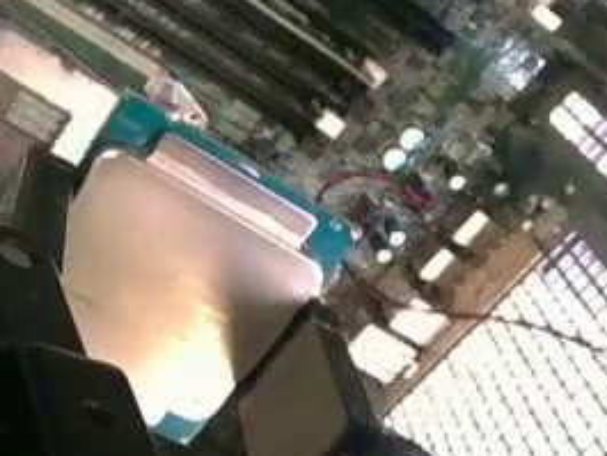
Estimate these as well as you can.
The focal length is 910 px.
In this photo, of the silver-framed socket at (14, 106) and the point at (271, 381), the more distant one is the silver-framed socket at (14, 106).
